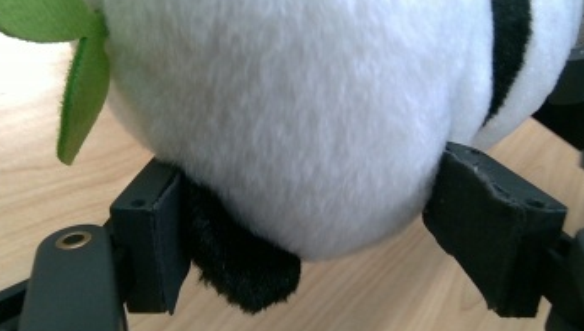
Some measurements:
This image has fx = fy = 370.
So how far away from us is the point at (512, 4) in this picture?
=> 10.9 cm
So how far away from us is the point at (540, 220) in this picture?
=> 6.8 cm
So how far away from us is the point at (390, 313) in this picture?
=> 21.7 cm
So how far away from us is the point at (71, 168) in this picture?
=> 19.9 cm
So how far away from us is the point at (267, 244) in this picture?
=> 10.7 cm
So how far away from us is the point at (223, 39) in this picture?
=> 8.2 cm
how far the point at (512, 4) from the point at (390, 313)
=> 17.2 cm
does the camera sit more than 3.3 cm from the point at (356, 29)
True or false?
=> true
